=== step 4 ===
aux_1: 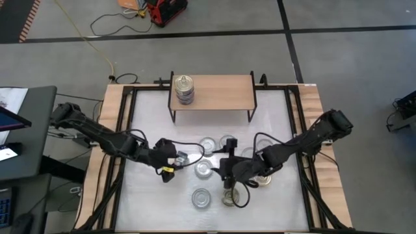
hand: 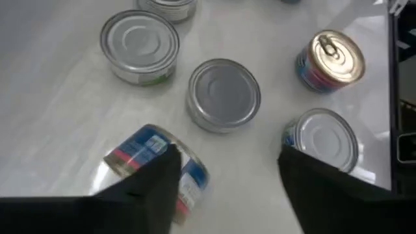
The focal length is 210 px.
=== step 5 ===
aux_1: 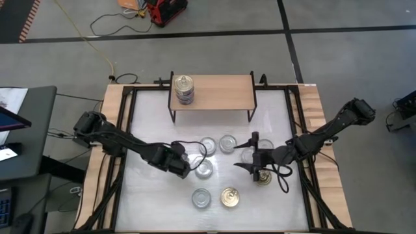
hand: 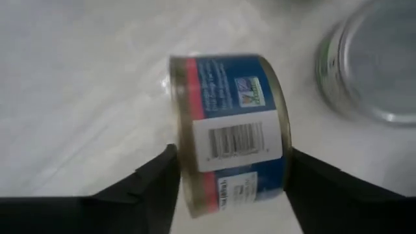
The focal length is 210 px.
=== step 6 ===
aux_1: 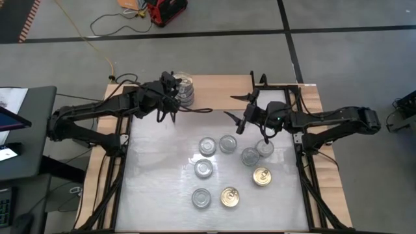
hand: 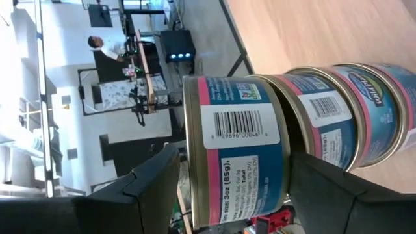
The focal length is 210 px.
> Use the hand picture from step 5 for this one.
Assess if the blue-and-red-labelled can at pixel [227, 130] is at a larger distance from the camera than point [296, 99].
Nope
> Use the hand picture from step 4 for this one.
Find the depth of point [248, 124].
Approximately 26.5 cm
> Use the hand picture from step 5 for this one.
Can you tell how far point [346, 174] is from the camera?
Approximately 7.1 cm
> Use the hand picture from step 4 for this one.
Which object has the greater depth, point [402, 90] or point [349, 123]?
Point [402, 90]
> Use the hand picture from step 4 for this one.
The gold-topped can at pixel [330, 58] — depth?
Approximately 27.8 cm
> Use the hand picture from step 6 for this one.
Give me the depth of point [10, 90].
Approximately 282.4 cm
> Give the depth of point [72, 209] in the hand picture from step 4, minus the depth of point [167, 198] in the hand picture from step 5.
-4.3 cm
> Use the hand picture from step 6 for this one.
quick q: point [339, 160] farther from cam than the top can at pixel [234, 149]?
Yep
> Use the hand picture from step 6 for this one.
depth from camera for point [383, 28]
Approximately 16.2 cm
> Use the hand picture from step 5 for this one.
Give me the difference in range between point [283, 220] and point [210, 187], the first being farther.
Approximately 7.7 cm
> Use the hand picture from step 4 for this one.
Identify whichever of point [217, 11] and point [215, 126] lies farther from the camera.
Point [217, 11]
